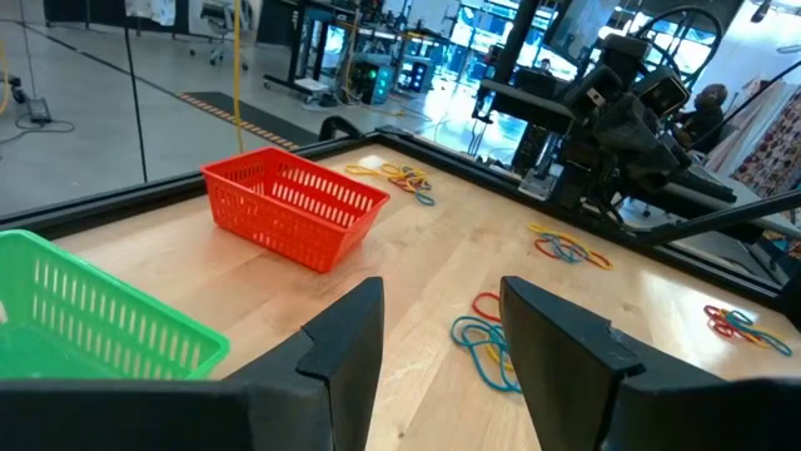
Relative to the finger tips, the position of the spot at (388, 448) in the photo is lower.
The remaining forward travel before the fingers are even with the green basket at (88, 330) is 9.2 cm.
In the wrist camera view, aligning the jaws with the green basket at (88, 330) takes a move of 18.4 cm to the left and 7.2 cm down.
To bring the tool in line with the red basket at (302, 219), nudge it left.
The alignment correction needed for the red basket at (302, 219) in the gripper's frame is 9.6 cm to the left and 5.3 cm down.
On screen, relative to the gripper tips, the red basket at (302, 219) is higher.
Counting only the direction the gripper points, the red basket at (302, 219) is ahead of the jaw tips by 22.6 cm.
